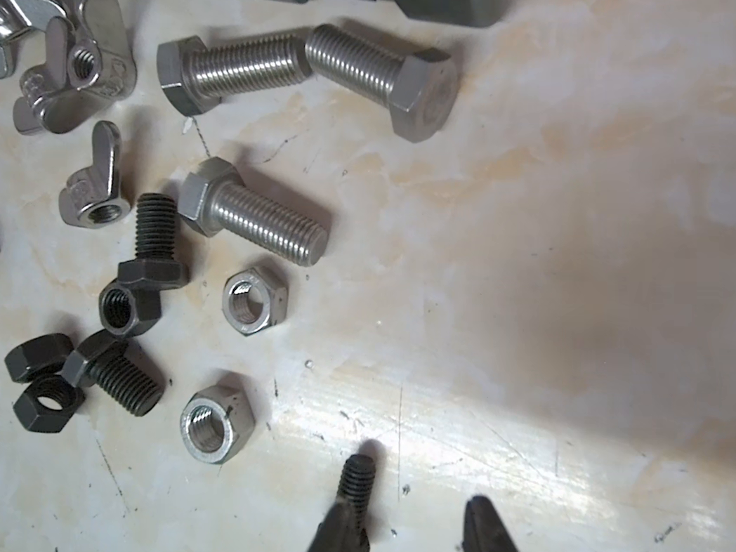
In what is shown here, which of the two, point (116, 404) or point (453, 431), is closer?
point (453, 431)

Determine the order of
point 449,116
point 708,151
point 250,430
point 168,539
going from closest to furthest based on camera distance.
point 708,151
point 449,116
point 250,430
point 168,539

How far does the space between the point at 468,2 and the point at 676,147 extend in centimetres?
7.3

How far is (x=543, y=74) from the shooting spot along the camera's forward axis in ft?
0.475

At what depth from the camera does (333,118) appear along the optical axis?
0.570ft

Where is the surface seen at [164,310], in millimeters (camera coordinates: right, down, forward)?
(-84, 13, 209)

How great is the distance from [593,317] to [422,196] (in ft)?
0.221

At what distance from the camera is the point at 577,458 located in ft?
0.482

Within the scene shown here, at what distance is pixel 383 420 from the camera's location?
0.172 meters

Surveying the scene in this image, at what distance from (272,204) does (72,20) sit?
127mm

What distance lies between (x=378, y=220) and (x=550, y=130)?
64 millimetres

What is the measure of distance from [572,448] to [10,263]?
0.261 metres

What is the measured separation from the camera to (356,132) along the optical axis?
0.171 metres

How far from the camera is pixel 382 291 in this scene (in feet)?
0.558

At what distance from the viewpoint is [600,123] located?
140mm

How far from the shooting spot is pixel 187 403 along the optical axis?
190 mm

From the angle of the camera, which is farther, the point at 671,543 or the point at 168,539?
the point at 168,539

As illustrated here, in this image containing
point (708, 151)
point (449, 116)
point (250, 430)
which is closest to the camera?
point (708, 151)

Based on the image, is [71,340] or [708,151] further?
[71,340]

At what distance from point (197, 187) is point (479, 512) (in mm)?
134

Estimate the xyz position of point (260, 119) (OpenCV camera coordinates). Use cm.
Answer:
(-4.1, -5.7, 18.6)

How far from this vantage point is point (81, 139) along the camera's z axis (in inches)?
8.76

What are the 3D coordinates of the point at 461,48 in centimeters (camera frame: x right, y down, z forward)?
(3.2, -7.1, 15.4)
